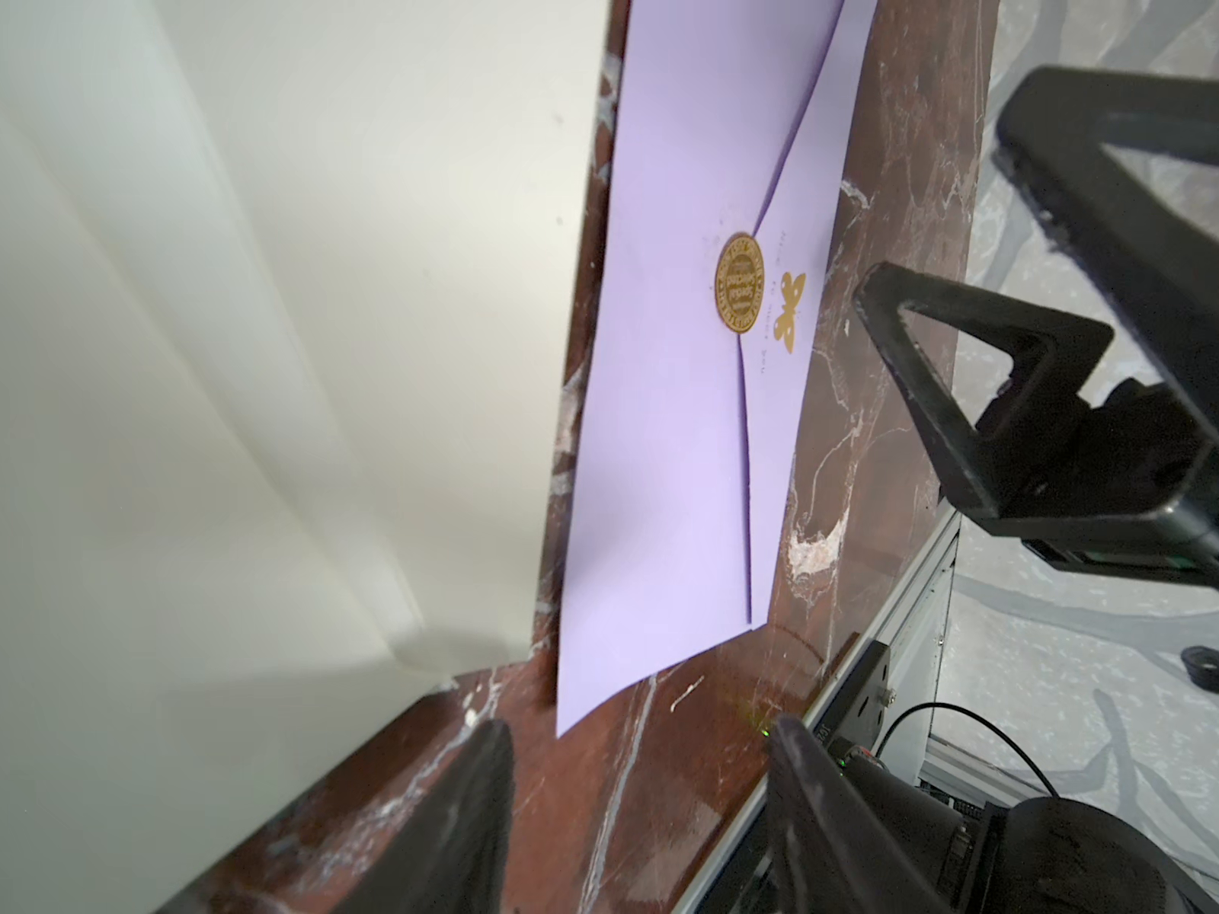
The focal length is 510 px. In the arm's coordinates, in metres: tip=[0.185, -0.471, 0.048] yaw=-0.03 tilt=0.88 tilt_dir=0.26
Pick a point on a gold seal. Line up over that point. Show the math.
Gold seal: pixel (743, 268)
Going straight down, the gripper lands at: (529, 666)
Offset right in the image ≈ 0.081 m
Offset up in the image ≈ 0.084 m
Image right, in the arm's axes = (cos(yaw), sin(yaw)) = (cos(-0.03), sin(-0.03)) = (1.000, -0.030)
Image up, in the arm's axes = (-sin(yaw), cos(yaw)) = (0.030, 1.000)
Move = offset right × image right + offset up × image up = 0.081 × (1.000, -0.030) + 0.084 × (0.030, 1.000) = (0.084, 0.082) m
Goal = tip + move = (0.185, -0.471) + (0.084, 0.082) = (0.269, -0.389) m
Distance to move = √(0.084² + 0.082²) = 0.117 m
Lined up before moving (within 0.02 m)? 0.117 ≥ 0.02, so no
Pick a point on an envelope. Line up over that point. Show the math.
Envelope: pixel (737, 97)
Going straight down, the gripper lands at: (529, 666)
Offset right in the image ≈ 0.073 m
Offset up in the image ≈ 0.124 m
Image right, in the arm's axes = (cos(yaw), sin(yaw)) = (cos(-0.03), sin(-0.03)) = (1.000, -0.030)
Image up, in the arm's axes = (-sin(yaw), cos(yaw)) = (0.030, 1.000)
Move = offset right × image right + offset up × image up = 0.073 × (1.000, -0.030) + 0.124 × (0.030, 1.000) = (0.077, 0.122) m
Goal = tip + move = (0.185, -0.471) + (0.077, 0.122) = (0.262, -0.349) m
Distance to move = √(0.077² + 0.122²) = 0.144 m
Lined up before moving (within 0.02 m)? 0.144 ≥ 0.02, so no
